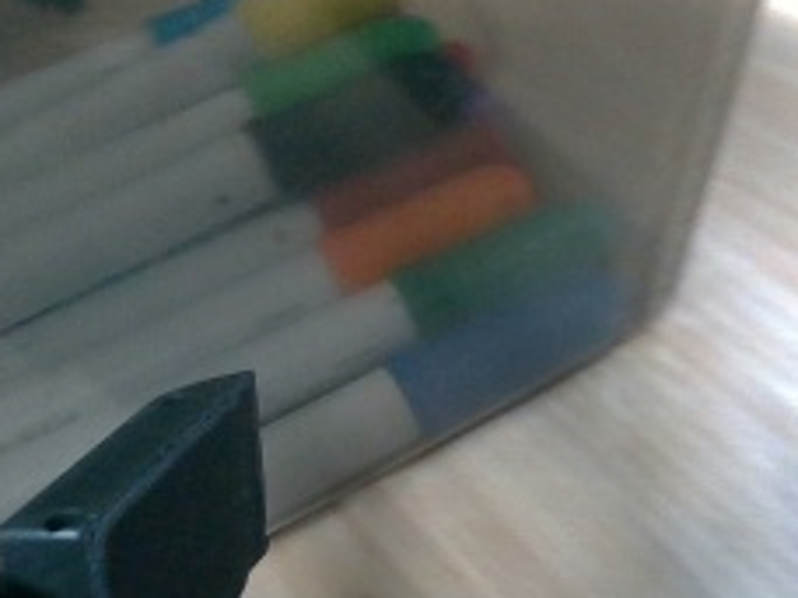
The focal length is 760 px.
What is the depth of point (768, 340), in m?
0.15
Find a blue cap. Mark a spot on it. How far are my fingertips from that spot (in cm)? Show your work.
Where the fingertips would meet: pixel (548, 438), depth ≈ 11.2 cm
Blue cap: pixel (481, 365), depth ≈ 14.9 cm
Forward = object depth − fingertip depth = 14.9 − 11.2 = 3.7 cm
Right of the fingertips ≈ -1.0 cm
Down from the fingertips ≈ -1.2 cm
Distance = √(forward² + right² + down²) = √(3.7² + (-1.0)² + (-1.2)²) = 4.0 cm
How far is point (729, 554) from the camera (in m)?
0.13
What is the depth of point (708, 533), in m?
0.13
